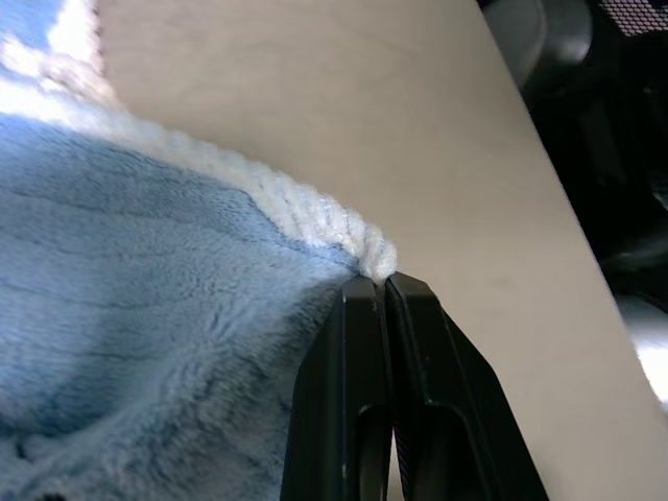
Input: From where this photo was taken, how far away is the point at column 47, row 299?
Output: roughly 8.3 centimeters
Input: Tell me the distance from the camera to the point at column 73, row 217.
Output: roughly 8.8 centimeters
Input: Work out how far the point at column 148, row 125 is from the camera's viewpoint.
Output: roughly 10.3 centimeters
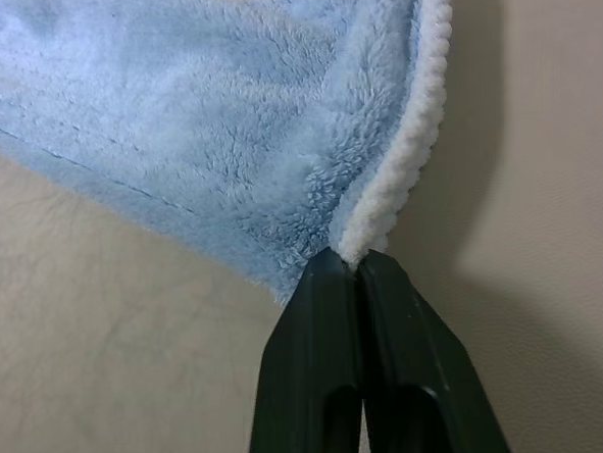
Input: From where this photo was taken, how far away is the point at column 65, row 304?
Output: roughly 14.7 centimeters
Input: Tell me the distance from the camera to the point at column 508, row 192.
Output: roughly 10.2 centimeters
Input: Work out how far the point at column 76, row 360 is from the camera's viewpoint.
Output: roughly 13.6 centimeters
